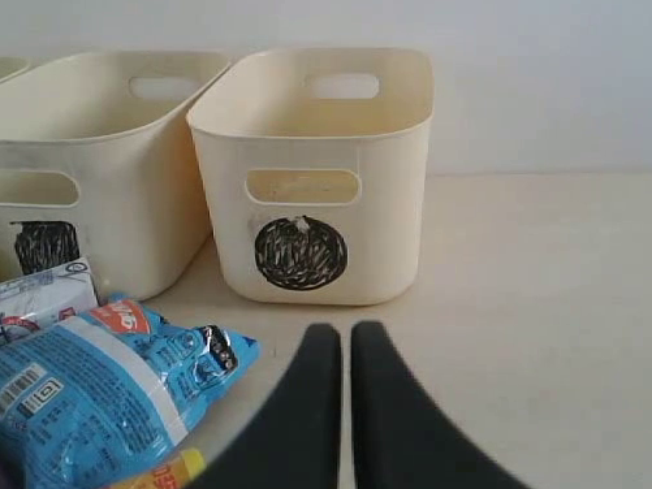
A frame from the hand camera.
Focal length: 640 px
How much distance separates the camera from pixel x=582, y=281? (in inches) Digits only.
19.9
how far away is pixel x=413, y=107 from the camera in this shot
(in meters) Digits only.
0.580
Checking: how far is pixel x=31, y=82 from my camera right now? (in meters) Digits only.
0.580
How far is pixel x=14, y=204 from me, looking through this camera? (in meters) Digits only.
0.464
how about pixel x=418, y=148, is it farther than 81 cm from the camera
No.
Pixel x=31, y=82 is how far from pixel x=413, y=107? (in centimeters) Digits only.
34.4
